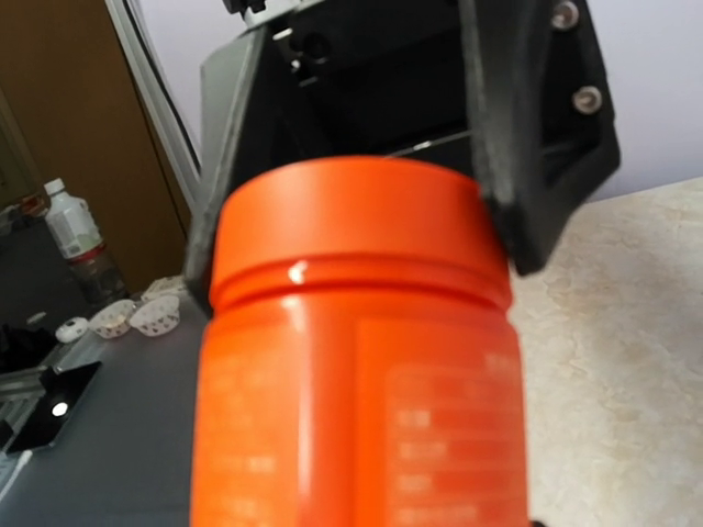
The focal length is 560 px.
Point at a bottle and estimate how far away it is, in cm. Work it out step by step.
Location: (69, 220)
Edge pixels: (61, 252), (99, 234)
Apparent size = √((99 - 61)² + (252 - 234)²) = 42 px
Physical size ≈ 6.8 cm
Depth = focal length × physical size / apparent size = 560 × 6.8 / 42 = 90.7 cm
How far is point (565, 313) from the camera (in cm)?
50.4
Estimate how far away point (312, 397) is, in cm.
6.4
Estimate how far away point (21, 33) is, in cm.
117.6
